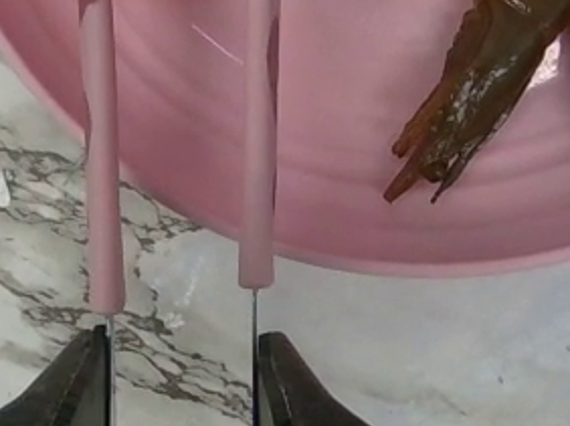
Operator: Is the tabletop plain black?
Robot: No, it's pale with dark veins.
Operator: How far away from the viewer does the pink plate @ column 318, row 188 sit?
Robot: 17.7 centimeters
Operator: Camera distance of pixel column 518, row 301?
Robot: 19.2 centimeters
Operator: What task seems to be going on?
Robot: The gripper seems to be picking up or placing a brown item in the pink dish.
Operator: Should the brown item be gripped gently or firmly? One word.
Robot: Gently
